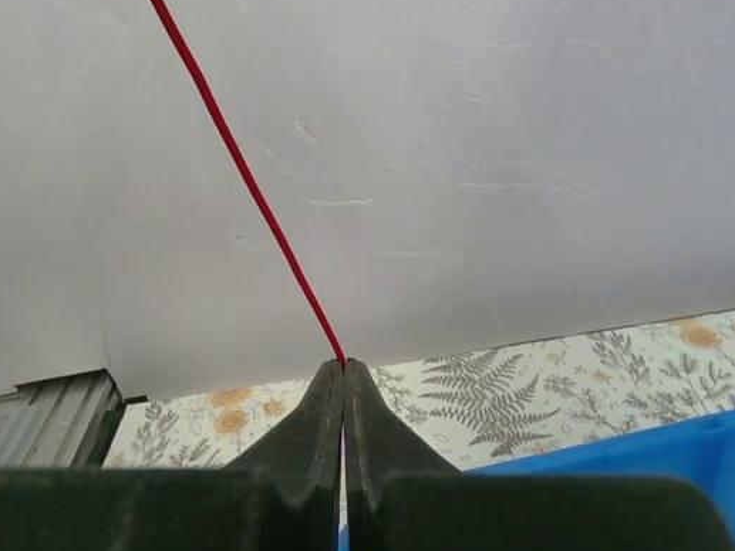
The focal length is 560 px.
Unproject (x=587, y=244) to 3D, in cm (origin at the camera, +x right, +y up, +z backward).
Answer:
(20.3, 2.8, -52.1)

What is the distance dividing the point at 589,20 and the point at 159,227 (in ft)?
1.239

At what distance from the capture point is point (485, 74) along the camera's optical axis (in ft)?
1.439

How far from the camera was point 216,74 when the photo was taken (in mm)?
421

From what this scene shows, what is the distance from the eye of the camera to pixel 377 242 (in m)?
0.502

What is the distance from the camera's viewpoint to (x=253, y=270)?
506 millimetres

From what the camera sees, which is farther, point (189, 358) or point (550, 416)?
point (189, 358)

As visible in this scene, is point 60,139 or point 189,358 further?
point 189,358

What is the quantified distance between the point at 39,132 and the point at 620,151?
47.1 centimetres

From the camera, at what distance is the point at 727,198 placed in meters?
0.509

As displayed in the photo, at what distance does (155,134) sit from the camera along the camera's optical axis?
43.9 cm

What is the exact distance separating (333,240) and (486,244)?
13.9 centimetres

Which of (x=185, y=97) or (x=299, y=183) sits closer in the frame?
(x=185, y=97)

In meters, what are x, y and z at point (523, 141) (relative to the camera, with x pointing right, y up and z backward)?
(0.128, 0.110, -0.468)

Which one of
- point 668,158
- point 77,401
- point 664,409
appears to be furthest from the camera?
point 77,401

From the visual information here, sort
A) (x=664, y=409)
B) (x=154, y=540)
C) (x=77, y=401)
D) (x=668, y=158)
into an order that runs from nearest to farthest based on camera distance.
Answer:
1. (x=154, y=540)
2. (x=664, y=409)
3. (x=668, y=158)
4. (x=77, y=401)

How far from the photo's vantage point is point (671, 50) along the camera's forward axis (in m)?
0.441

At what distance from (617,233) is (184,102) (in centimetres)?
39.1

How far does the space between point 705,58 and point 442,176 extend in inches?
8.63

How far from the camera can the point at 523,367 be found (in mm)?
479

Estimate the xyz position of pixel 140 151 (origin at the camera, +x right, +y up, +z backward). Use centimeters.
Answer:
(-18.2, 9.9, -44.5)

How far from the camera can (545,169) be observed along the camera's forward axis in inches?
18.95

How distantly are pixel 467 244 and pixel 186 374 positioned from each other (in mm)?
306
